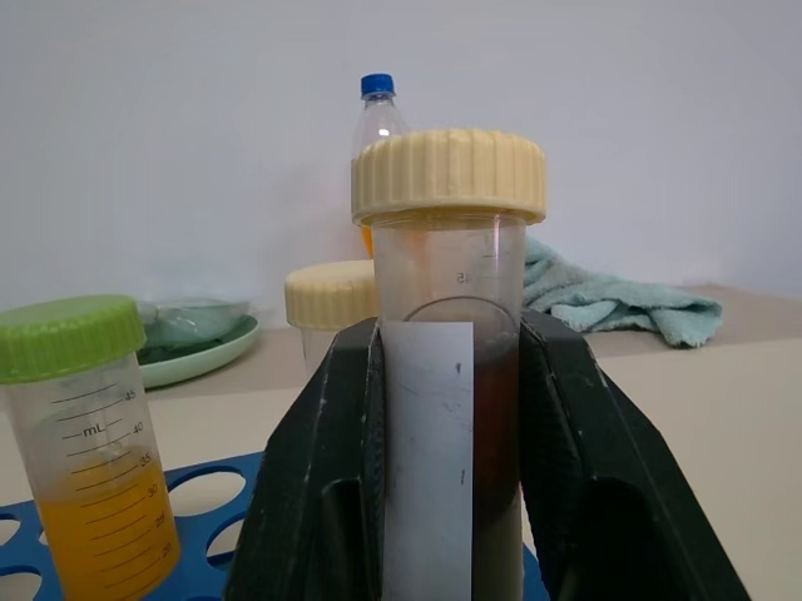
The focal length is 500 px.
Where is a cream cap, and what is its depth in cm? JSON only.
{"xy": [439, 168], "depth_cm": 7.1}
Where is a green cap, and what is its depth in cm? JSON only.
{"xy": [57, 338], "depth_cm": 10.8}
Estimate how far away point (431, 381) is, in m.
0.07
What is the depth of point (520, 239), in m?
0.08
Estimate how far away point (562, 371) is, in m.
0.07
